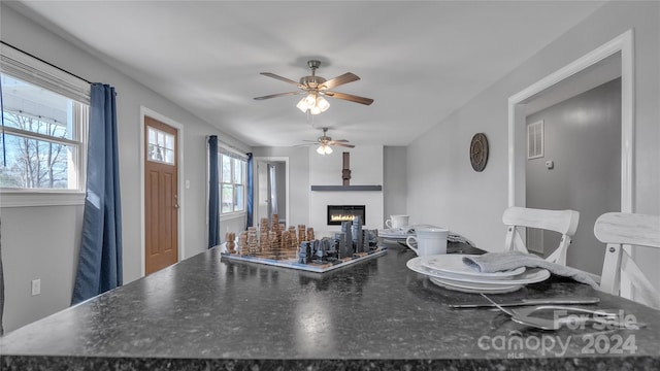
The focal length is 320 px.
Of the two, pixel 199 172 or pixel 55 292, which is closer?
pixel 55 292

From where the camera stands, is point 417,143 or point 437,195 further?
point 417,143

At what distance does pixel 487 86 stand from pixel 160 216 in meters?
4.04

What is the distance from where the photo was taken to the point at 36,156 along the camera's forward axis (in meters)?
2.32

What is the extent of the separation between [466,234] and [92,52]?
4.37 meters

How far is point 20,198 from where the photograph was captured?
2113 mm

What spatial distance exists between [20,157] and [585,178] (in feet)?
17.9

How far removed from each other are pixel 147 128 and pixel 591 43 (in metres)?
4.11

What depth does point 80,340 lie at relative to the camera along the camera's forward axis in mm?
485

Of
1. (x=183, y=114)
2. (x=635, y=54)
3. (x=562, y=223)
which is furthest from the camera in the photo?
(x=183, y=114)

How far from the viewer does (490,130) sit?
349cm

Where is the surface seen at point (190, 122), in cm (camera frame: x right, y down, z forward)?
(-202, -92, 467)

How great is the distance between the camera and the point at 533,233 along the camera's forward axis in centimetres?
478

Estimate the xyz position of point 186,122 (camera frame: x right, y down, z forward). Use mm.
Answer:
(-2018, -890, 4527)

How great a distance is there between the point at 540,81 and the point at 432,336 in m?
2.82

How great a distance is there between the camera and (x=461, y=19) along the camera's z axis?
2.13m

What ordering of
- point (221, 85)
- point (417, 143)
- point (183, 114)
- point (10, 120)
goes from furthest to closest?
point (417, 143), point (183, 114), point (221, 85), point (10, 120)

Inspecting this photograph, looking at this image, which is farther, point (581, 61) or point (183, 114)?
point (183, 114)

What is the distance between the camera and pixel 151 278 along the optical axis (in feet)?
2.78

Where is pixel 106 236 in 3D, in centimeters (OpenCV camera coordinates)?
(-189, 43, 273)

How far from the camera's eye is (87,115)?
8.93 ft

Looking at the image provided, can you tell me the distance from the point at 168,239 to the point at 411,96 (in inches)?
138

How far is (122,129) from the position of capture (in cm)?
316
